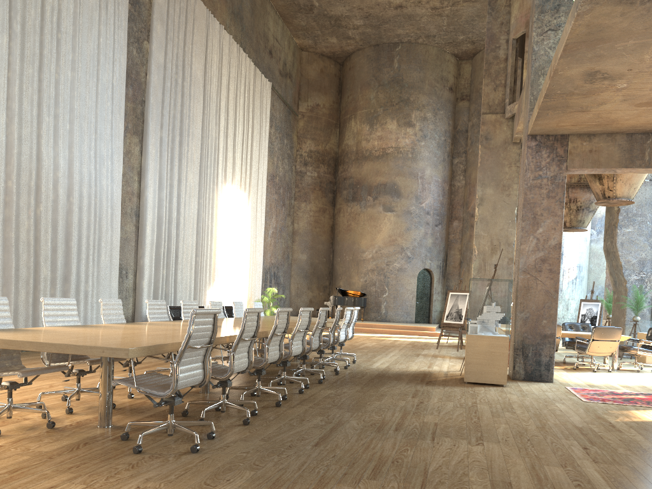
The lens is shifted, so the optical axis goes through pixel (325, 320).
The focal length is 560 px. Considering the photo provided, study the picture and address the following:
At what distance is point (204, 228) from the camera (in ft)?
50.0

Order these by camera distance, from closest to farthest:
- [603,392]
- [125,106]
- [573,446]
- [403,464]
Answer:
[403,464], [573,446], [603,392], [125,106]

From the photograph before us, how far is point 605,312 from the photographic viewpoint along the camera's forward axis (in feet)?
60.6

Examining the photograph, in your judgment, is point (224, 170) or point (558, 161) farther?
point (224, 170)

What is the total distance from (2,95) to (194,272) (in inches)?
276

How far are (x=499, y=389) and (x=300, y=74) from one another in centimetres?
1977

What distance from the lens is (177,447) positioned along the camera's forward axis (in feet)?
13.4

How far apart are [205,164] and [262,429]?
11.9 meters

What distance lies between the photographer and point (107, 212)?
1116 cm

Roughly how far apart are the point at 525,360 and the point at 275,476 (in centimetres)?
636

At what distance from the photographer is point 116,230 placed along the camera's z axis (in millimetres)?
11487

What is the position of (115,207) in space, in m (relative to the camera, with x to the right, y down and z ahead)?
(-4.28, -2.29, 11.39)

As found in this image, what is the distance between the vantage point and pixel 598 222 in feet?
74.3

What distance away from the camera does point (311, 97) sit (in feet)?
78.2

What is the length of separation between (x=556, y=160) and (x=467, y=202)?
15.2 m

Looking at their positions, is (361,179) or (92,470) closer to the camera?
(92,470)

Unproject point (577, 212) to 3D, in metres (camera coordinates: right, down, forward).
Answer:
(7.58, -3.25, 16.89)

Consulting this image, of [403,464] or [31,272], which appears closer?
[403,464]

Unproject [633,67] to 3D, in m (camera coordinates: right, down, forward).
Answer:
(3.40, -2.79, 6.18)

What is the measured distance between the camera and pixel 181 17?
44.4 ft

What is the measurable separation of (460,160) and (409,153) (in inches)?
107

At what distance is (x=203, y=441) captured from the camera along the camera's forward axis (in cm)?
428

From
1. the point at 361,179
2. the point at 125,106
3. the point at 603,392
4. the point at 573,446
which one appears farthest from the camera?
the point at 361,179
